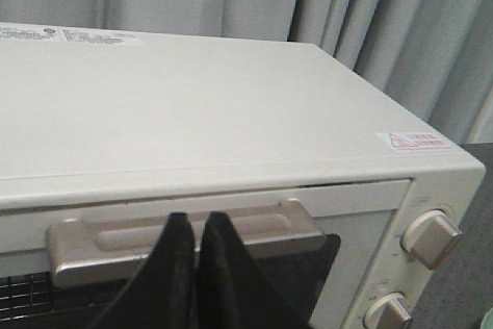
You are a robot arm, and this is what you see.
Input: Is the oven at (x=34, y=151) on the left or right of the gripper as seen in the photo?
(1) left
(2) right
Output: (1)
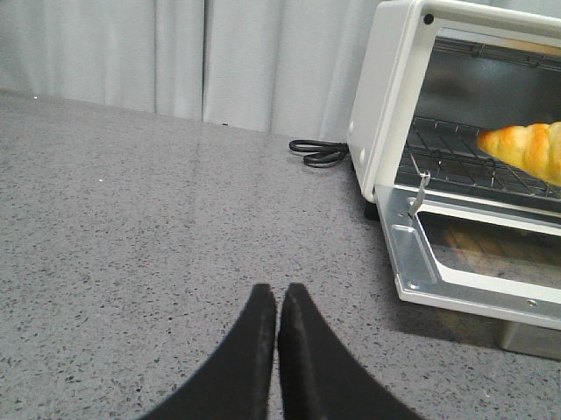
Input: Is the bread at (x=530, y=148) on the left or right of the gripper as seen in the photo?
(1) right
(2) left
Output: (1)
